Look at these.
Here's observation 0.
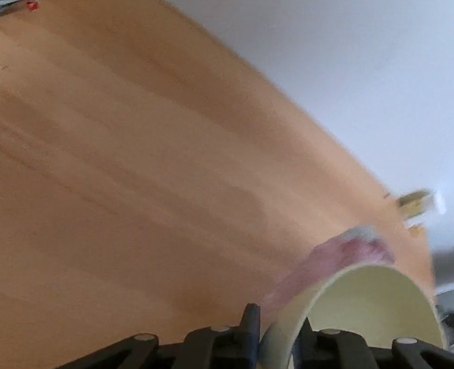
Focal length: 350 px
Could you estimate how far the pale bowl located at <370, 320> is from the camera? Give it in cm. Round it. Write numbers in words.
seventeen centimetres

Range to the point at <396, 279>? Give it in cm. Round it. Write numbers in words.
sixteen centimetres

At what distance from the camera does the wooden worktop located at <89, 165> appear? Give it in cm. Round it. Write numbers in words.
twenty-three centimetres

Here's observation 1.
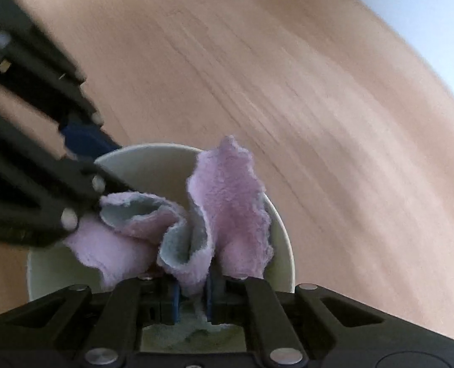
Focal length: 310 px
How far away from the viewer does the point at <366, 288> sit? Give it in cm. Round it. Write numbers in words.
nineteen centimetres

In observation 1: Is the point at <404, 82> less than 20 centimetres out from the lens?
no

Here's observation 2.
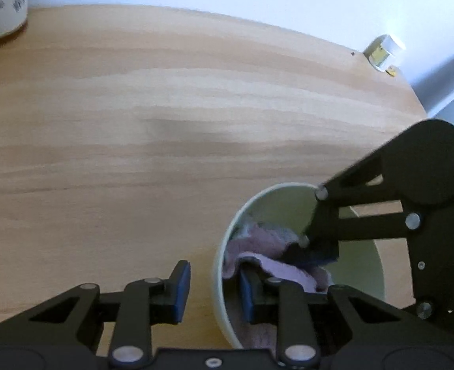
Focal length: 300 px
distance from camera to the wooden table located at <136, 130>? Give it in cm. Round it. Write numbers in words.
twenty-three centimetres

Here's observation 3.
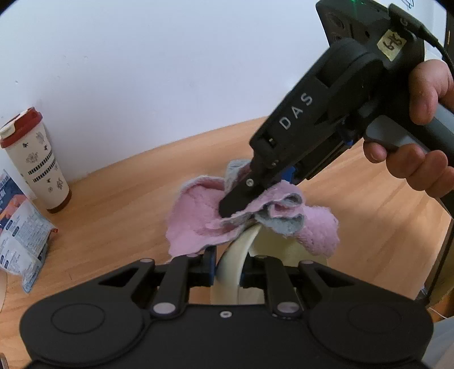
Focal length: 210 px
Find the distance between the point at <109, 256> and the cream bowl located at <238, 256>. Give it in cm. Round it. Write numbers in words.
twenty-three centimetres

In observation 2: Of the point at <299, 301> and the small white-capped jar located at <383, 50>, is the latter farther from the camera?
yes

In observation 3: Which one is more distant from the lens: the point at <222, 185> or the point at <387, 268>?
the point at <387, 268>

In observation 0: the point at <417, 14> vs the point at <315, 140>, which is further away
the point at <315, 140>

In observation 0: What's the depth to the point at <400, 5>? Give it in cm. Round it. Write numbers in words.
thirty centimetres

